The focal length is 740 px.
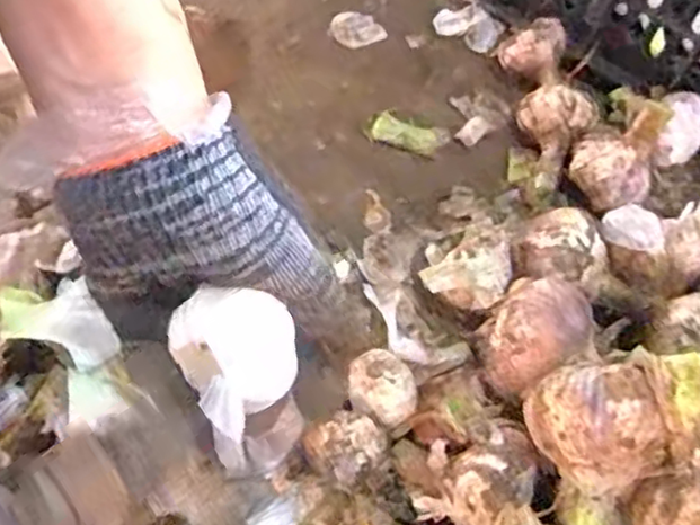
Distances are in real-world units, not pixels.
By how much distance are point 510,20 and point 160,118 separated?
42.7 centimetres

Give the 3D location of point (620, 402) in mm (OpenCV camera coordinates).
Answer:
(118, 61, 323)

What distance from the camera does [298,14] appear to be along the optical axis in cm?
56.2

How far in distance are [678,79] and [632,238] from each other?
0.654ft

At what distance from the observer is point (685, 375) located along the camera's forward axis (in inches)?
12.10

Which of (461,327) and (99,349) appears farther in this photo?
(461,327)

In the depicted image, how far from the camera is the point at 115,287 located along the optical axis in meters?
0.269

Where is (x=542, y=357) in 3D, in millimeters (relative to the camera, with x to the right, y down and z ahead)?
(99, 49, 378)

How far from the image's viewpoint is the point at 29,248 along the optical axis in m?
0.397

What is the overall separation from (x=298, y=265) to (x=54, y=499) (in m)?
0.109

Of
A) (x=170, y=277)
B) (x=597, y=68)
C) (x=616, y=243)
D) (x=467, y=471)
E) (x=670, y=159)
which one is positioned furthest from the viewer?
(x=597, y=68)

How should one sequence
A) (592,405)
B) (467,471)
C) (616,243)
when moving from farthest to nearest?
1. (616,243)
2. (467,471)
3. (592,405)

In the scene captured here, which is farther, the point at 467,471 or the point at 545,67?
the point at 545,67

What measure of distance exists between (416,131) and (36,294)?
27.1cm

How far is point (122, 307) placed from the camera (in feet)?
0.913

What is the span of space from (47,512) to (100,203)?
0.325 feet

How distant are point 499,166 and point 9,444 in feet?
1.170

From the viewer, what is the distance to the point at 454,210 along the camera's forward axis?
1.649ft

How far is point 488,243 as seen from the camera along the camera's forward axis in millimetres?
444

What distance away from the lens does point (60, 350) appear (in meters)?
0.376

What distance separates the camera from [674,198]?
53.7 centimetres

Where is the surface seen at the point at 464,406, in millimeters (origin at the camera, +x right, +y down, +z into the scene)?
(58, 73, 373)
